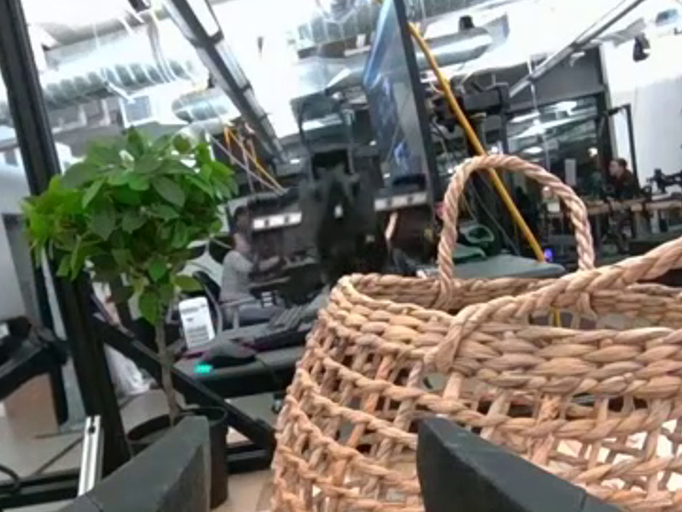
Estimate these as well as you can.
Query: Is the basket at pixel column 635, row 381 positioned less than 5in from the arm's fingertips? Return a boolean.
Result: false
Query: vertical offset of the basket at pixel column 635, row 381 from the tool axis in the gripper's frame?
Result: 2.1in down
